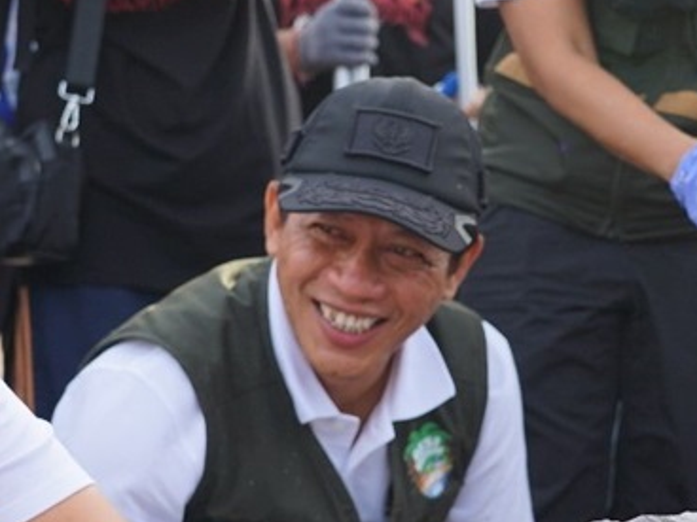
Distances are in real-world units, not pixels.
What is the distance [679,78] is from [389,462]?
838mm

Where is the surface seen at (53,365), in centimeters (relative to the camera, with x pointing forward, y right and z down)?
(363, -47, 17)

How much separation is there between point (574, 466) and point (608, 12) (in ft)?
2.30

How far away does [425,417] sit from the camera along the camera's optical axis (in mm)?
3094

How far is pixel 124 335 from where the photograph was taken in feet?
9.83

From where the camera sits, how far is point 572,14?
3483mm

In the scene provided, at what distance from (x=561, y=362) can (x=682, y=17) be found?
56 centimetres

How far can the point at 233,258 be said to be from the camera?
370cm

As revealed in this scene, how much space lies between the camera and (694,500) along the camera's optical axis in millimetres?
3478

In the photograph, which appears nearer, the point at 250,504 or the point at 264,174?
the point at 250,504

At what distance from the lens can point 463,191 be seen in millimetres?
3083

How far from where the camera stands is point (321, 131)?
10.2 ft

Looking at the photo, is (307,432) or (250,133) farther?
(250,133)

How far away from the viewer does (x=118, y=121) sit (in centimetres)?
362

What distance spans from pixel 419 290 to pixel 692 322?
61cm

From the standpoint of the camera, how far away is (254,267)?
10.3 ft

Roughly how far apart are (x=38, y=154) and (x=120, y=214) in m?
0.18

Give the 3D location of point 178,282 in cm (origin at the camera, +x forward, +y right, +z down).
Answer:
(364, -27, 3)

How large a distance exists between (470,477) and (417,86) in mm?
553

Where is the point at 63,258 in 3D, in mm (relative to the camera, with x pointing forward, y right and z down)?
(3551, -445, -4)

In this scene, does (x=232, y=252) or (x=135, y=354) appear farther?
(x=232, y=252)
